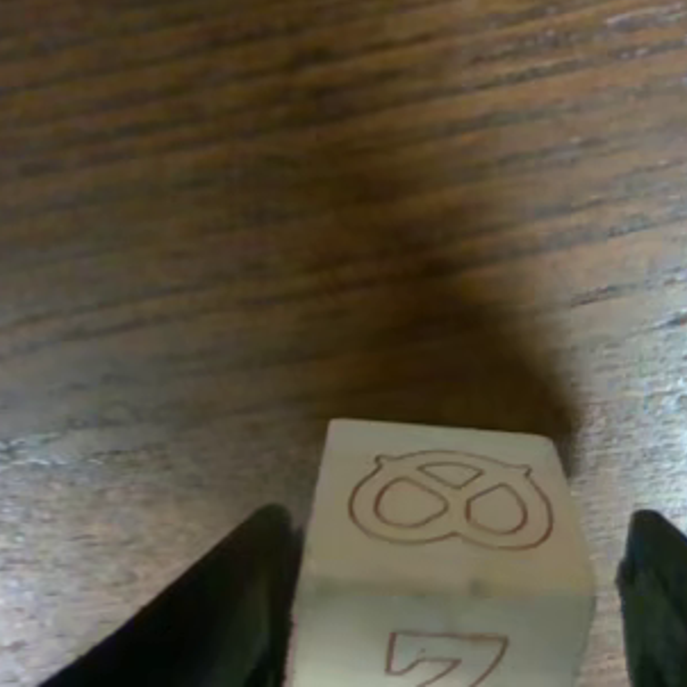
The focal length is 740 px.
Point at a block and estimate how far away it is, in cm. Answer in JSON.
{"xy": [444, 597], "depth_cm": 6.9}
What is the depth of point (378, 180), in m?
0.09
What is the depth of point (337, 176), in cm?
8.8
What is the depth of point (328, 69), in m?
0.08
